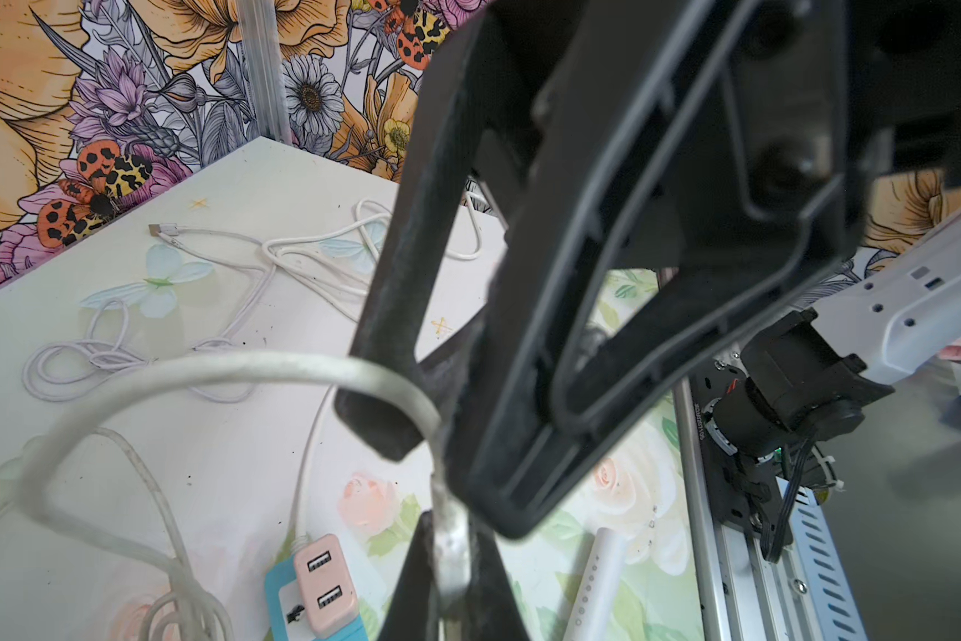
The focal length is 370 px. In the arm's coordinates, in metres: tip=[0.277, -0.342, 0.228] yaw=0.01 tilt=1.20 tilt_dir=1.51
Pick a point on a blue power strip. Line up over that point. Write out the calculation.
Blue power strip: at (279, 580)
Spot straight below the gripper: (397, 622)
Offset right in the image ≈ -0.080 m
Offset up in the image ≈ 0.018 m
Image right, in the arm's axes = (cos(yaw), sin(yaw)) = (cos(0.01), sin(0.01)) = (1.000, 0.010)
Image up, in the arm's axes = (-sin(yaw), cos(yaw)) = (-0.010, 1.000)
Move = offset right · image right + offset up · image up = -0.080 · (1.000, 0.010) + 0.018 · (-0.010, 1.000) = (-0.080, 0.017) m
New position = tip + move = (0.277, -0.342) + (-0.080, 0.017) = (0.197, -0.325) m
Length of the move = √((-0.080)² + 0.017²) = 0.082 m
Already lined up (within 0.02 m)? 0.082 ≥ 0.02, so no
